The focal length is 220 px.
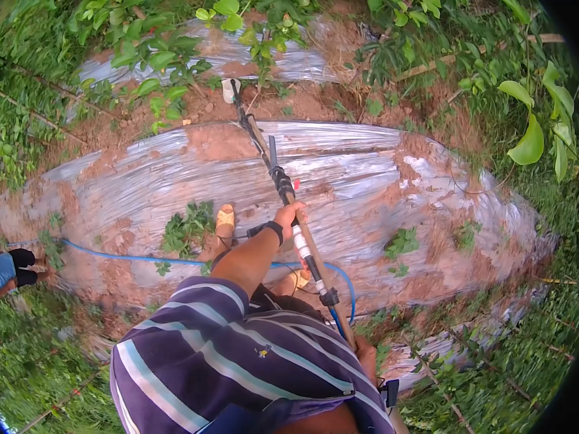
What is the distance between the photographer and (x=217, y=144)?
1.169 metres

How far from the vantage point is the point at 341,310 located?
0.500 m

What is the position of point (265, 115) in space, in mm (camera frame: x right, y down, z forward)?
(-127, -577, 1170)

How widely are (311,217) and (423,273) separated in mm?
889

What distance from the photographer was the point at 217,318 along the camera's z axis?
9.56 inches

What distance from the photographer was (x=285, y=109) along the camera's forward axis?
3.754 ft

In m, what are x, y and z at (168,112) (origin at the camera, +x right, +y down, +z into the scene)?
(-0.448, -0.396, 0.684)

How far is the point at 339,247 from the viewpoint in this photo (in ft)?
4.126

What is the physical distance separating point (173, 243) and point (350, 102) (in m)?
1.326

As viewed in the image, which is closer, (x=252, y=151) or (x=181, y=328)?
(x=181, y=328)

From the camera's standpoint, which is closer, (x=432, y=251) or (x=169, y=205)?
(x=169, y=205)

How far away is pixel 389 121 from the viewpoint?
1.254m

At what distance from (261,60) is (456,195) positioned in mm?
1572

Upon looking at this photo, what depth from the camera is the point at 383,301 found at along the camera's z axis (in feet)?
4.191

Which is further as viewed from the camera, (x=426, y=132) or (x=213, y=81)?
(x=426, y=132)

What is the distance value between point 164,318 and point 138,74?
1.701m

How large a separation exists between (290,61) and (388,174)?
37.65 inches

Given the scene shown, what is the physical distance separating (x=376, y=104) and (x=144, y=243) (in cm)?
164.7

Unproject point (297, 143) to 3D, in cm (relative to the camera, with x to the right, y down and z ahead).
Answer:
(4.9, -41.5, 121.4)

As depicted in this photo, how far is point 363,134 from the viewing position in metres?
1.247

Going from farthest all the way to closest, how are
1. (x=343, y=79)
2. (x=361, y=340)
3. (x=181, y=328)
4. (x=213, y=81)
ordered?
(x=343, y=79) → (x=213, y=81) → (x=361, y=340) → (x=181, y=328)

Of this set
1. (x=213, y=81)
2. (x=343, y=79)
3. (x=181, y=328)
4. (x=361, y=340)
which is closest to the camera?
(x=181, y=328)

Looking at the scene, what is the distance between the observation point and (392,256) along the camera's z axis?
4.025ft
